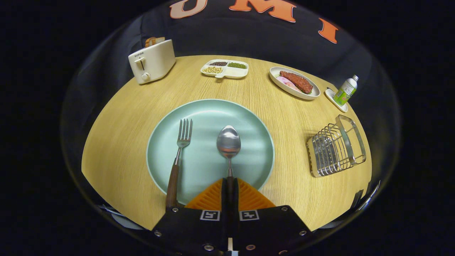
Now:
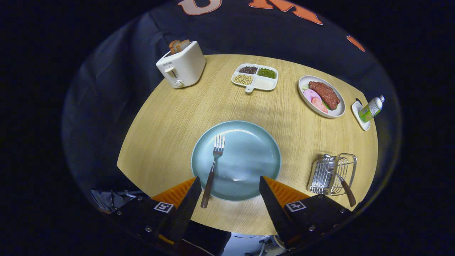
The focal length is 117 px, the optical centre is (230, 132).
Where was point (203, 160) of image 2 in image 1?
[165, 151]
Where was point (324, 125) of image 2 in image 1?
[304, 106]
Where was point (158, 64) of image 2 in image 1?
[129, 56]
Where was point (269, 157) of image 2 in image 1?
[255, 137]
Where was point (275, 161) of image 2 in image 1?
[264, 142]
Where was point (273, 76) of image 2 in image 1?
[244, 67]
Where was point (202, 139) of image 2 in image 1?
[163, 124]
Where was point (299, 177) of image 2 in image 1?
[297, 161]
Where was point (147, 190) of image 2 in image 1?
[108, 198]
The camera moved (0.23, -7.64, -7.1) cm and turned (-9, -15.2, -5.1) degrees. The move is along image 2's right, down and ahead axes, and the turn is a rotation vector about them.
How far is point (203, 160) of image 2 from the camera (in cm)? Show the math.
Same point in image 1: (165, 151)
Lens distortion: too large to triangulate
Depth ≈ 27.1 cm
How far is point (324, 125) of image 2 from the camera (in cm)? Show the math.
Same point in image 1: (304, 106)
Lens distortion: too large to triangulate
Depth ≈ 27.2 cm
